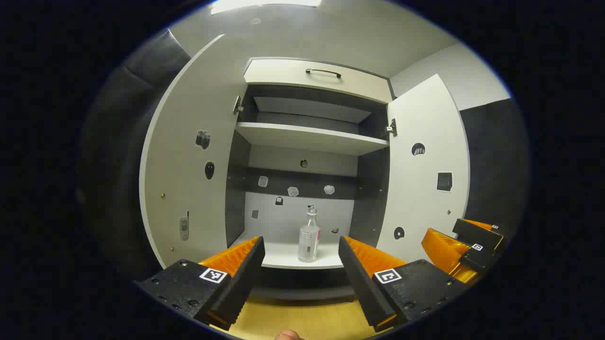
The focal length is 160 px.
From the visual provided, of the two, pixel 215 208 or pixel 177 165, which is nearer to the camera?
pixel 177 165

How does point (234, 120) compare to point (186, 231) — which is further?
point (234, 120)

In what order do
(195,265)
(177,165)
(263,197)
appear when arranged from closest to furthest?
1. (195,265)
2. (177,165)
3. (263,197)

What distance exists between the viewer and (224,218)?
13.61 inches

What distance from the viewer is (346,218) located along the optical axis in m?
0.622

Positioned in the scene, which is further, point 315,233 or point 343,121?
point 343,121

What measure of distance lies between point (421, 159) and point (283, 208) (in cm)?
53.9

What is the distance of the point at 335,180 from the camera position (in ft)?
2.077

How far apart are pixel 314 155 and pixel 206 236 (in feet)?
1.704

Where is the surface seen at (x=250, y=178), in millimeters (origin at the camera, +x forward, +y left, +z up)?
(618, 219, -41)

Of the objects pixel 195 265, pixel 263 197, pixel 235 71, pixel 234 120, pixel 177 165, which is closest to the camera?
pixel 195 265

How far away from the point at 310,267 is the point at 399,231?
10.32 inches

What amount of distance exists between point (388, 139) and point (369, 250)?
0.424 m

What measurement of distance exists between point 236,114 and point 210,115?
0.446 ft

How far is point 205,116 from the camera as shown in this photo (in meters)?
0.214

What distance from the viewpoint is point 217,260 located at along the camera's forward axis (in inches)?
3.36

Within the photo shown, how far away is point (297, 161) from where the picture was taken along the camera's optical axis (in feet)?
2.078

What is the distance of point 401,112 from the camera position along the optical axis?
1.116ft

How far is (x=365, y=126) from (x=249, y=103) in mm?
469

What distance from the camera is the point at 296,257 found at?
40.3 centimetres

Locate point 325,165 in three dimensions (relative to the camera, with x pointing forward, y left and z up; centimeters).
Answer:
(63.8, -9.8, 2.1)

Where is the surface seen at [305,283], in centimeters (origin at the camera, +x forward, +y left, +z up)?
(42.8, -0.9, -49.0)

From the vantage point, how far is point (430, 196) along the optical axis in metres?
0.224
